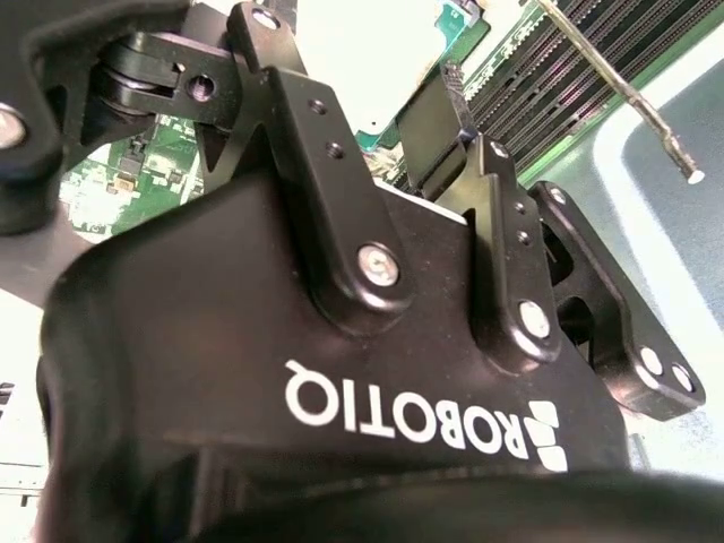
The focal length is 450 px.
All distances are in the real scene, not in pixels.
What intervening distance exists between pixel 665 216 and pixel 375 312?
0.111m

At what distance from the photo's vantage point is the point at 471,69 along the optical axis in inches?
5.63

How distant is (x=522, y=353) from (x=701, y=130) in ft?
0.338

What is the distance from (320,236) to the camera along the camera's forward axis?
71 millimetres

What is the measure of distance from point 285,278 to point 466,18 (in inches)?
4.05

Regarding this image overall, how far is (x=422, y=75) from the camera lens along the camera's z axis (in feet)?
0.501

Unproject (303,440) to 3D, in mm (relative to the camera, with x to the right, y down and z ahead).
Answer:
(-7, 22, 58)

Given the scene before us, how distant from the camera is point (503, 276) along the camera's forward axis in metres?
0.087

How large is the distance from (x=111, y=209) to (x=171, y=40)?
116 millimetres

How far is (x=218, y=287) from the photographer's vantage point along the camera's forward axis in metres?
0.066

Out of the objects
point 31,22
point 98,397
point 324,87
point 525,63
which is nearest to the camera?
point 98,397

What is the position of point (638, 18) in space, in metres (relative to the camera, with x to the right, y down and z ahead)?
(0.082, -0.073, 0.129)

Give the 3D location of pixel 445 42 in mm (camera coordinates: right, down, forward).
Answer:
(27, -72, 141)

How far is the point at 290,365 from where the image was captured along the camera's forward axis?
0.063m

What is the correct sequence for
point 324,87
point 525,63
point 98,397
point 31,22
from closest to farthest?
point 98,397 < point 31,22 < point 324,87 < point 525,63

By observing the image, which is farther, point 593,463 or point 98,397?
point 593,463

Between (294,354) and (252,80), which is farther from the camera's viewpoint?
(252,80)

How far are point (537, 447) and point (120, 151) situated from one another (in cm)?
17.1

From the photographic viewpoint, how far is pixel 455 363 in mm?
78

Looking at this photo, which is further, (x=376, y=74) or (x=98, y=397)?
(x=376, y=74)

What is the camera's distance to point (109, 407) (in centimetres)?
5.3

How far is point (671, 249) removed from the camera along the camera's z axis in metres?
0.127

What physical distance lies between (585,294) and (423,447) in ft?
0.249
